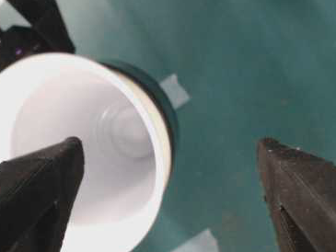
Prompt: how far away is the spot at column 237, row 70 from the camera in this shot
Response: 34.6 centimetres.

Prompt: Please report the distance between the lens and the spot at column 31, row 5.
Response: Close to 21.7 centimetres.

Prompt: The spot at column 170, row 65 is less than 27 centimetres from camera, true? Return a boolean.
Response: False

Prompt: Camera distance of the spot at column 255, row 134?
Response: 34.2 centimetres, roughly.

